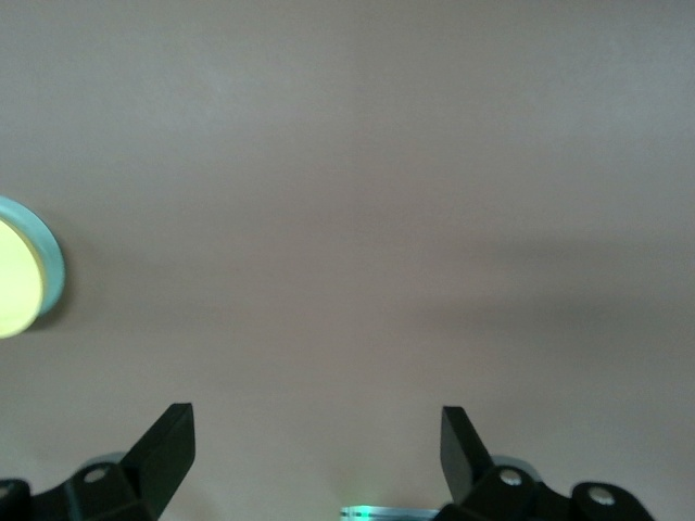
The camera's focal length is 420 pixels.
| depth reading for the surface at x=521, y=65 | 48.1 centimeters |
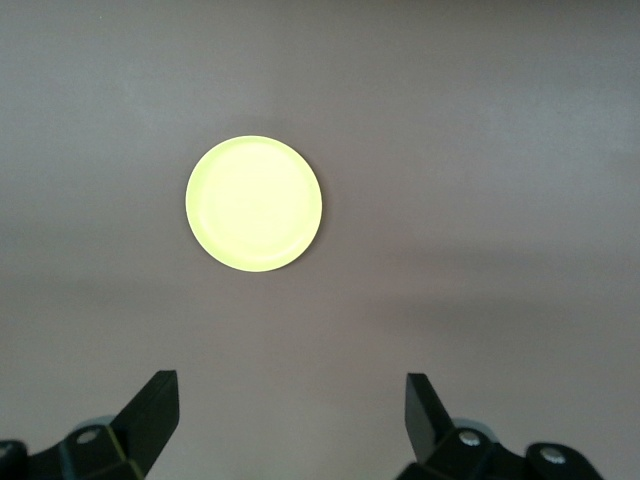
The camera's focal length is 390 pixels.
| depth reading for the surface at x=327, y=234 | 54.7 centimeters |
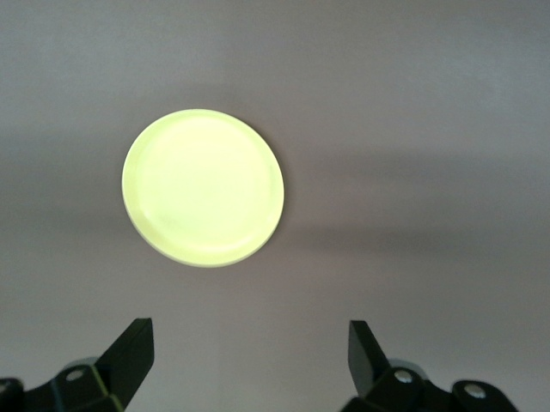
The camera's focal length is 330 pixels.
| depth reading for the surface at x=235, y=26 | 34.1 centimeters |
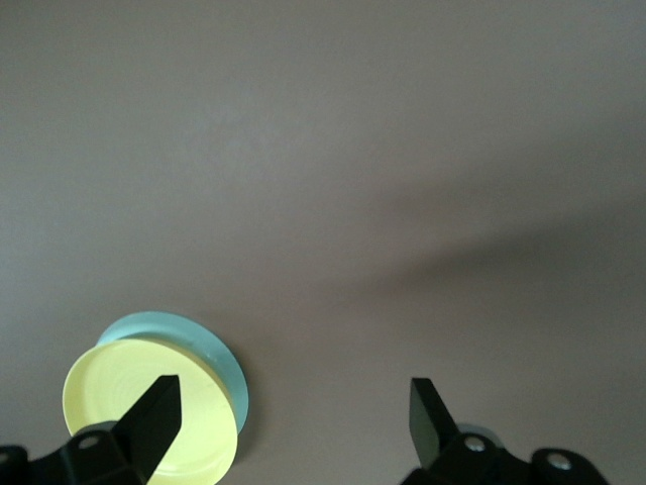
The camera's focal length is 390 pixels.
| depth reading for the surface at x=415, y=260 | 34.8 centimeters |
